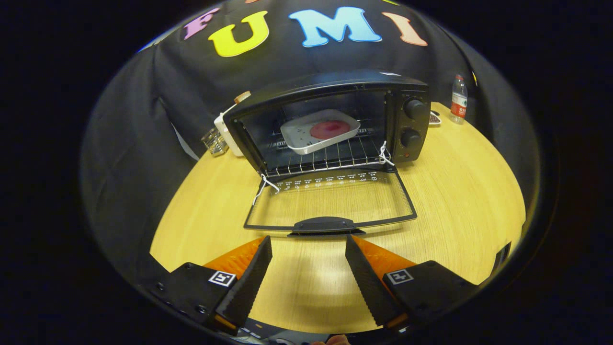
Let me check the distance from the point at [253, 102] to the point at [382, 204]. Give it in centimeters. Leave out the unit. 27.5
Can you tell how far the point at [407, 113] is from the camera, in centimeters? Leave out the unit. 18.8
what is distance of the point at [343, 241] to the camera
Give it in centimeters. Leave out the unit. 20.1
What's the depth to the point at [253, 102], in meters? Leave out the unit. 0.196
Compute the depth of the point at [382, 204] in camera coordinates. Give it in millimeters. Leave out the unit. 231
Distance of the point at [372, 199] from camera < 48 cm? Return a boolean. True
